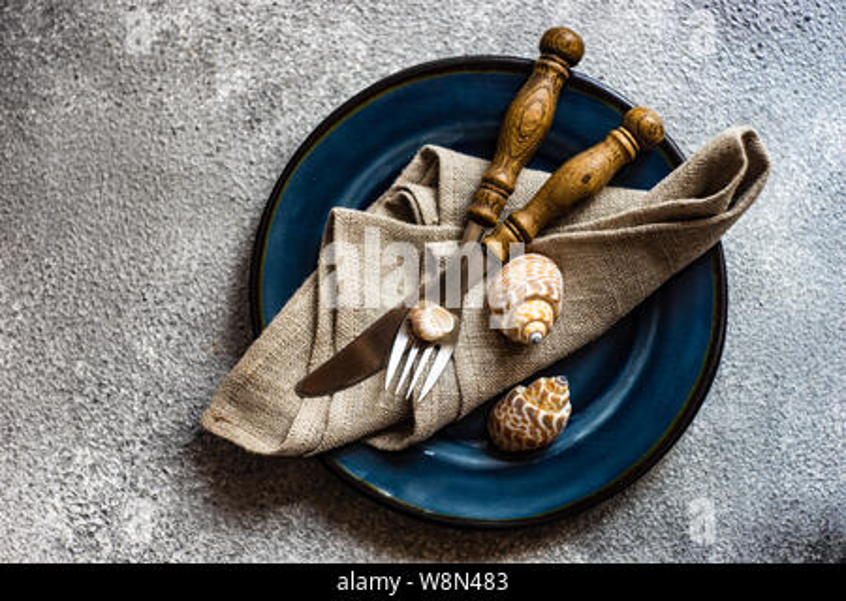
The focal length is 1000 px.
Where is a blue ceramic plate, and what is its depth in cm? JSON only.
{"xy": [602, 372], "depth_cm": 52.9}
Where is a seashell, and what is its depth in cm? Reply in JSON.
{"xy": [527, 297], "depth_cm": 48.9}
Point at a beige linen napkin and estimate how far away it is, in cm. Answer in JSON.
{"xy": [484, 359], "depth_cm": 51.0}
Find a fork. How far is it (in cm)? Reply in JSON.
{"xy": [495, 192], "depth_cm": 49.9}
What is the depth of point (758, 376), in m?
0.560
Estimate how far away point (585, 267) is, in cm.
50.7
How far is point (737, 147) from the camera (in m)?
0.486
